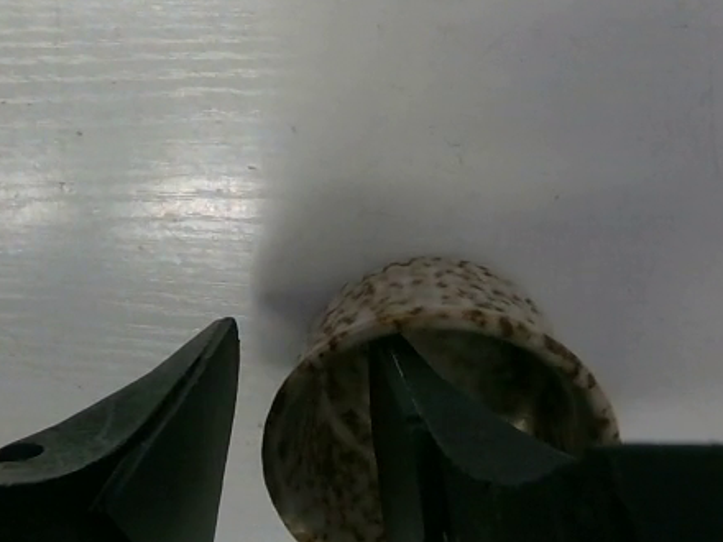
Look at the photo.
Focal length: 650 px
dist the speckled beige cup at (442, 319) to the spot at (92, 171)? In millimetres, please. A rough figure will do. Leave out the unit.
93

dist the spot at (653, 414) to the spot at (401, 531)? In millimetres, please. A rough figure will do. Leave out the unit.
110

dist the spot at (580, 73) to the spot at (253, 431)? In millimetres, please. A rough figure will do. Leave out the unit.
122

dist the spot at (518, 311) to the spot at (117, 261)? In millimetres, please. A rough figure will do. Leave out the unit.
99

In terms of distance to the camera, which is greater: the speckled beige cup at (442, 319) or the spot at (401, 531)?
speckled beige cup at (442, 319)

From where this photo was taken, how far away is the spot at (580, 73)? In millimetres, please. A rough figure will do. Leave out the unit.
140

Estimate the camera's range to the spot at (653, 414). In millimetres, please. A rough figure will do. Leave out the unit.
170

